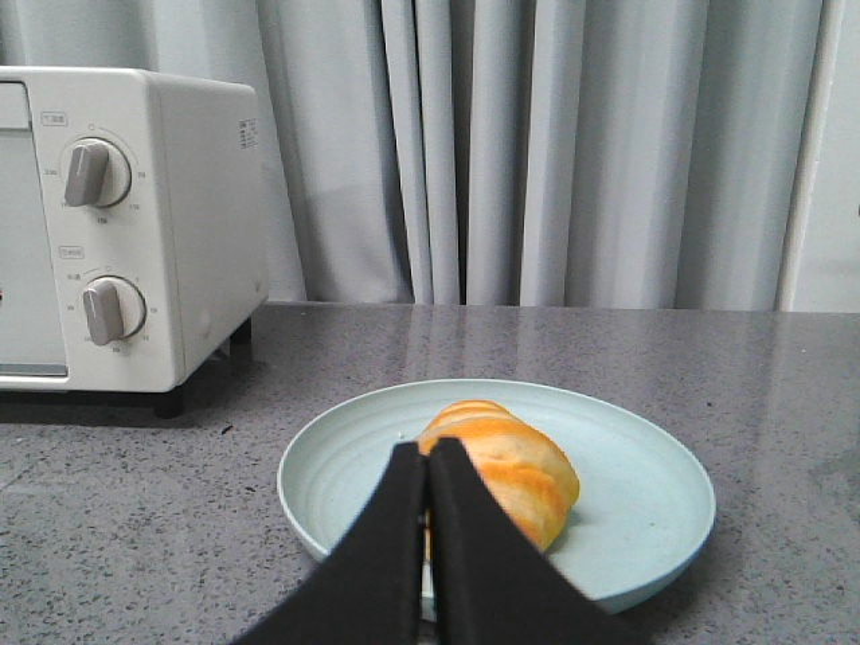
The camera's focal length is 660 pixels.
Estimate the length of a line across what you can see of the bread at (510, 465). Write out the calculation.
Real size ≈ 7.8 cm
Opposite edges: (443, 410), (568, 513)
Apparent size = sqrt((568 - 443)^2 + (513 - 410)^2) = 162 px
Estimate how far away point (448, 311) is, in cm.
65.9
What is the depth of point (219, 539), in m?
0.298
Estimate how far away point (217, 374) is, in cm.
48.5
